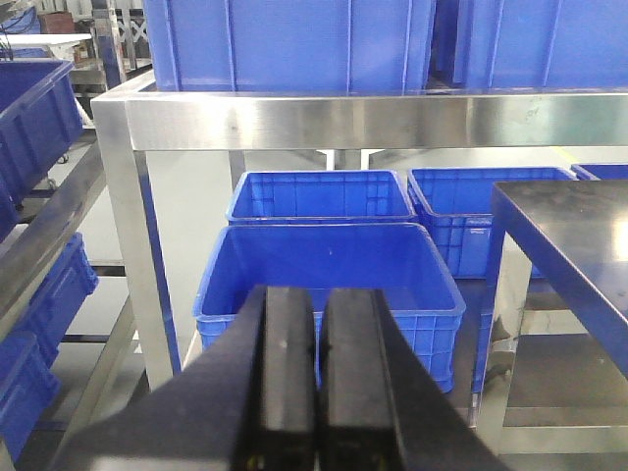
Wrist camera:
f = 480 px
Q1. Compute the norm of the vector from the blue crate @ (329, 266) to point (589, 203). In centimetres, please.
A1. Just about 60.6 cm.

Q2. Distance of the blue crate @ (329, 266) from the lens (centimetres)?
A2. About 106.7 cm from the camera.

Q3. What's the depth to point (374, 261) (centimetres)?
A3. Roughly 106.7 cm.

